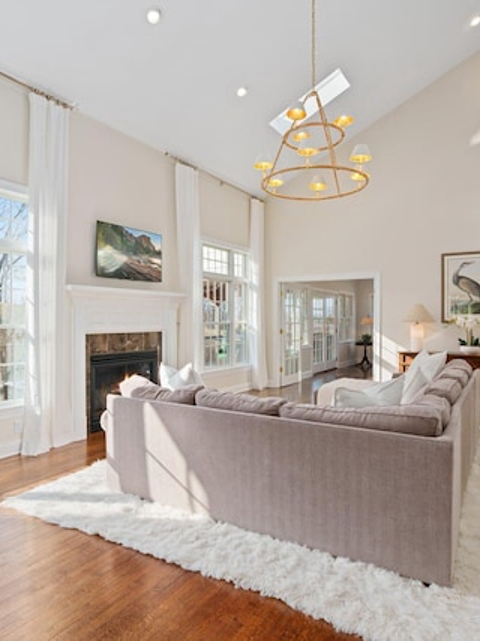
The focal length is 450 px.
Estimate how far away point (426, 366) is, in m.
3.904
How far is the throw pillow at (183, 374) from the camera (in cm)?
357.2
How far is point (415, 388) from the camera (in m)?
3.361
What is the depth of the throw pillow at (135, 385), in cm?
338.9
